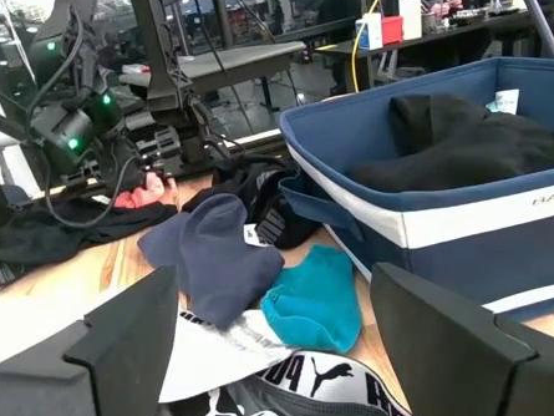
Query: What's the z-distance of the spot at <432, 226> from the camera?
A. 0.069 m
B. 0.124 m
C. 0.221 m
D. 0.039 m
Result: C.
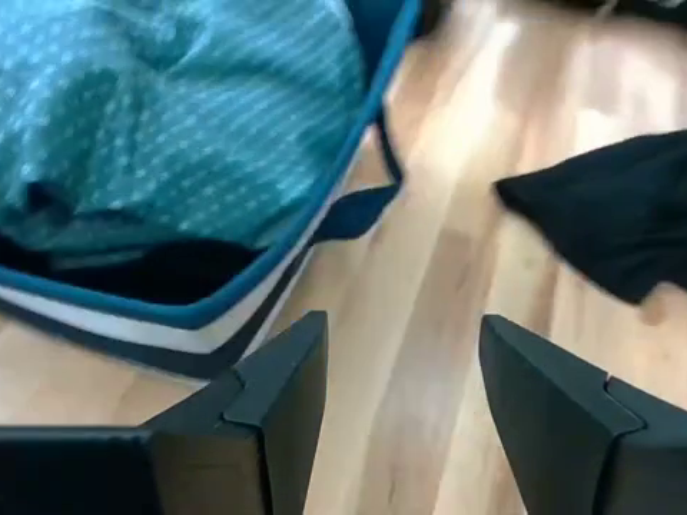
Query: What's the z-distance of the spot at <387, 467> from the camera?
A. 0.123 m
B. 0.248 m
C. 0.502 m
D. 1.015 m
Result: B.
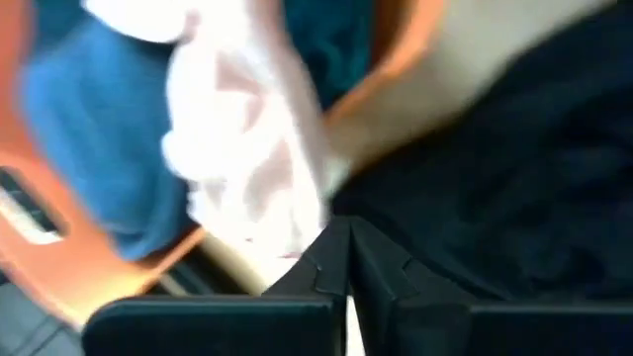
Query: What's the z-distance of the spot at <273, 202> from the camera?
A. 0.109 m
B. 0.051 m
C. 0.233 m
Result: A.
